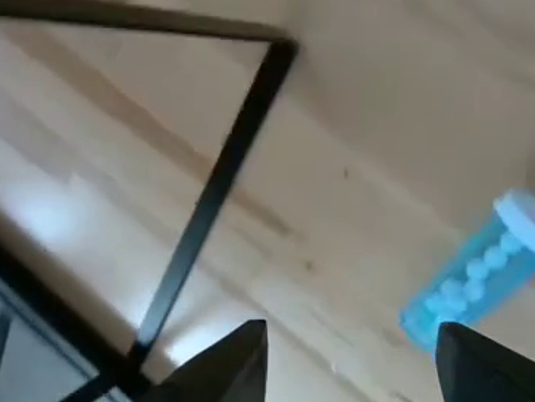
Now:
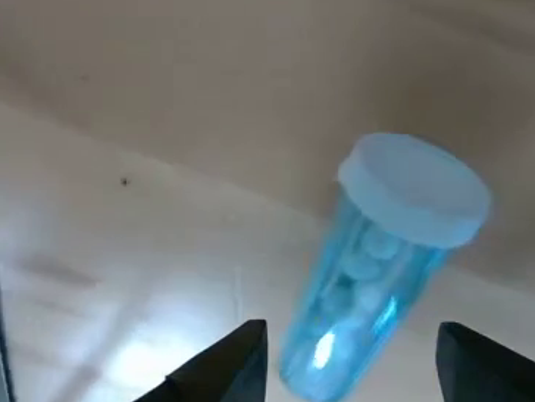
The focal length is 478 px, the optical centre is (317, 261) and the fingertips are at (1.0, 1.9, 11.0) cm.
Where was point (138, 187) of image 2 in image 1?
[353, 181]
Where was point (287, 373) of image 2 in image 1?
[406, 324]
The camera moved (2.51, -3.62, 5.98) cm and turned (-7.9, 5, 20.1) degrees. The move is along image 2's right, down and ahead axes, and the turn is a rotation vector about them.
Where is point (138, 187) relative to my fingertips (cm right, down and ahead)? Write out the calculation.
Same point in image 1: (353, 181)
Lens distortion: small
With the camera's turn undone = (353, 181) rotated by (7.9, -5, -20.1) degrees = (270, 112)
Shift in x = 270 - 138 = 132 px
Pixels from centre = 270 - 317 = -47 px
Depth = (focal length * move right - pixels from centre * move ahead) / shift = (478 * 2.51 - (-47) * 5.98) / 132 = (1199.78 - (-281.06)) / 132 = 1480.84 / 132 = 11.2 cm
Right of the camera = (x - centre x) * depth / focal length = (138 - 317) * 11.2 / 478 = -4.2 cm
Down from the camera = (y - centre y) * depth / focal length = (187 - 261) * 11.2 / 478 = -1.7 cm
Offset = (right, down, depth) - fingertips = (-4.2, -1.7, 11.2) - (1.0, 1.9, 11.0) = (-5.2, -3.6, 0.2) cm
Between the fingers? no
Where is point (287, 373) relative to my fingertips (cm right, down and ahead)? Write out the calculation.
Same point in image 1: (406, 324)
Lens distortion: small
With the camera's turn undone = (406, 324) rotated by (7.9, -5, -20.1) degrees = (368, 232)
Shift in y = 232 - 373 = -141 px
Pixels from centre = 232 - 261 = -29 px
Depth = (focal length * move down - pixels from centre * move ahead) / shift = (478 * (-3.62) - (-29) * 5.98) / (-141) = (-1730.36 - (-173.42)) / (-141) = -1556.94 / (-141) = 11.0 cm
Right of the camera = (x - centre x) * depth / focal length = (287 - 317) * 11.0 / 478 = -0.7 cm
Down from the camera = (y - centre y) * depth / focal length = (373 - 261) * 11.0 / 478 = 2.6 cm
Offset = (right, down, depth) - fingertips = (-0.7, 2.6, 11.0) - (1.0, 1.9, 11.0) = (-1.7, 0.7, 0.0) cm
Between the fingers? yes
